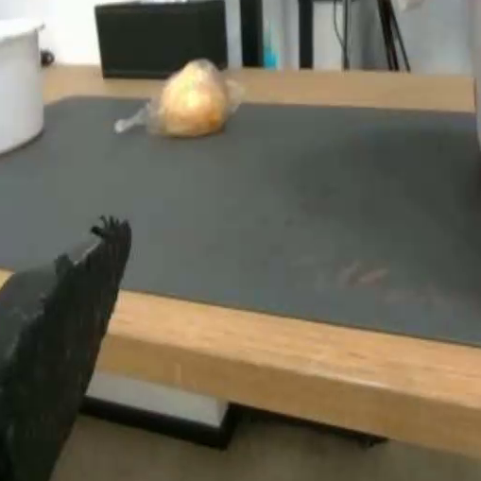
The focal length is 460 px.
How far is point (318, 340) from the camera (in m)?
0.256
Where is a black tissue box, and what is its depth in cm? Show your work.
Pixel: (147, 39)
Opposite edges: (98, 41), (225, 37)
Span in the image = √((225 - 98)² + (41 - 37)²) = 127 px
Physical span ≈ 22.8 cm
Distance from the camera = focal length · physical span / span in the image = 460 · 22.8 / 127 = 82.6 cm
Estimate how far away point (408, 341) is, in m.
0.251
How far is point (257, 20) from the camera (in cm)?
101.9
